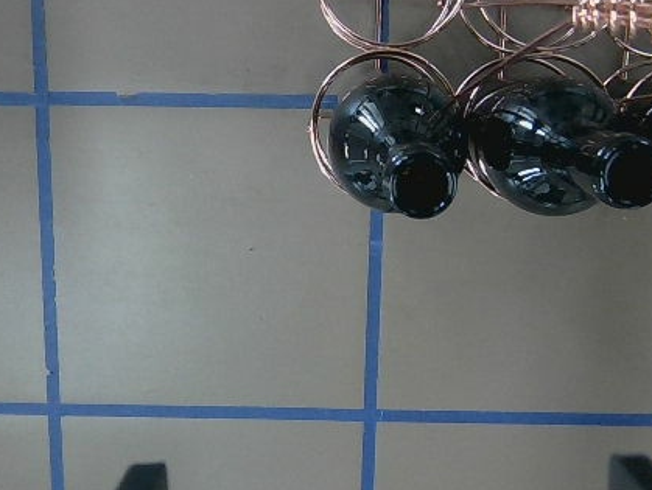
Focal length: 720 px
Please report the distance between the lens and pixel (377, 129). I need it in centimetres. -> Around 34.8 centimetres.
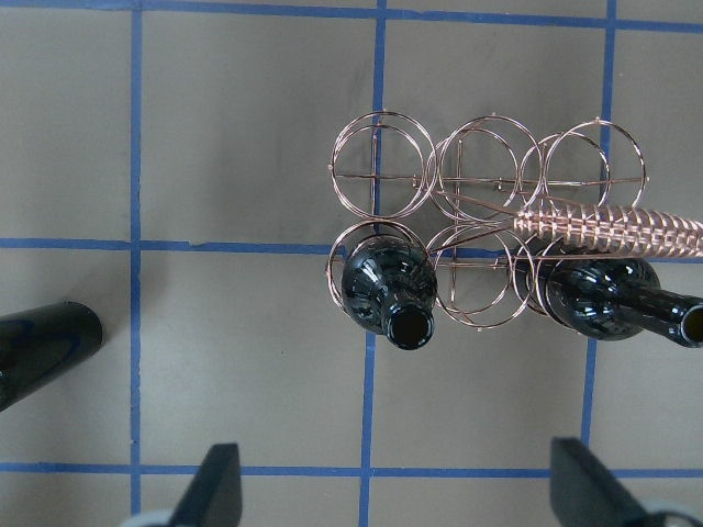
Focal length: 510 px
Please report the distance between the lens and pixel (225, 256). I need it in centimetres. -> Around 52.8 centimetres.
